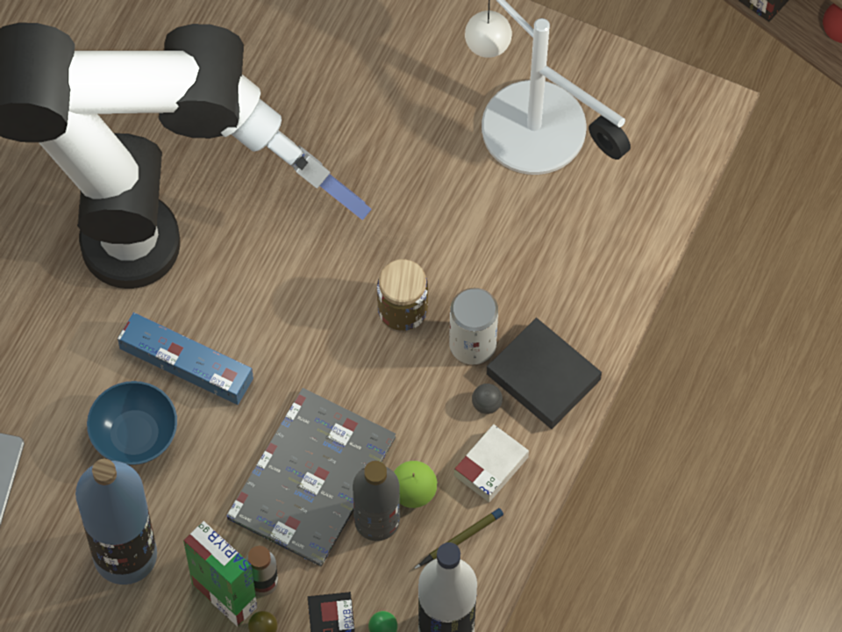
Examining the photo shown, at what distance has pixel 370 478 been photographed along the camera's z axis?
155.96 inches

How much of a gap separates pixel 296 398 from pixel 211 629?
351 millimetres

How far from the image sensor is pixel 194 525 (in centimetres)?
412.6

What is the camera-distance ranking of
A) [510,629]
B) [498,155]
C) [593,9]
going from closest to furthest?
[498,155] → [510,629] → [593,9]

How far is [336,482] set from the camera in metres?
4.14

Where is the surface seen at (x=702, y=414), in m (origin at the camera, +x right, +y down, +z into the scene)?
(0.458, 0.160, 4.882)

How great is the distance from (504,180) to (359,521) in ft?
1.91

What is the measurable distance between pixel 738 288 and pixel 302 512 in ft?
3.75

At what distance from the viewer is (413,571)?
409.8 centimetres

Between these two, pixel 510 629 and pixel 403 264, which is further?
pixel 510 629

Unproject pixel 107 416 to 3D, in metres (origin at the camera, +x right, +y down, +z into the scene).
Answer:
(-0.436, 0.140, 4.180)

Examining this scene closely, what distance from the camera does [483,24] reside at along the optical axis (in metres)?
4.25

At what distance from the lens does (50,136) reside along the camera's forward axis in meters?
3.88

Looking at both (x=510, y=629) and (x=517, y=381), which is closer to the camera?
(x=517, y=381)

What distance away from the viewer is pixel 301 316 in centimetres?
425.8

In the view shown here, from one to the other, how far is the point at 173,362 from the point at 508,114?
0.62 m

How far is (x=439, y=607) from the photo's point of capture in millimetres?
3875
